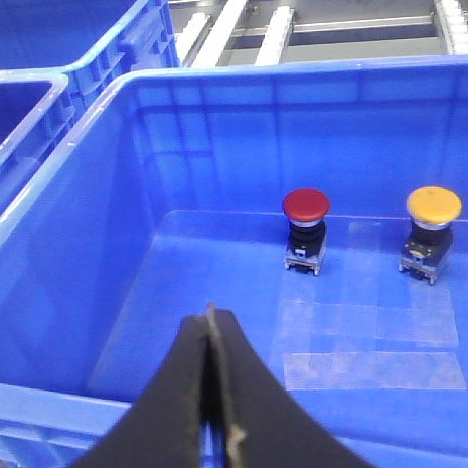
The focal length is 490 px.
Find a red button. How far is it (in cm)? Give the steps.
Position in the image: (306, 205)
Endpoints: (283, 205), (329, 205)
Size in the image = 329 − 283 = 46 px
True size ≈ 3.7 cm
Distance = focal length × true size / size in the image = 490 × 3.7 / 46 = 39.4 cm
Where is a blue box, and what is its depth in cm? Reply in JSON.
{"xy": [48, 332], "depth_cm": 34.1}
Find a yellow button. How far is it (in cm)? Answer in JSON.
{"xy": [434, 205], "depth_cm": 37.8}
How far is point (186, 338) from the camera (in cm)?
9.8
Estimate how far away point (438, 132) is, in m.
0.411
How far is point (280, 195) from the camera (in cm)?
49.5
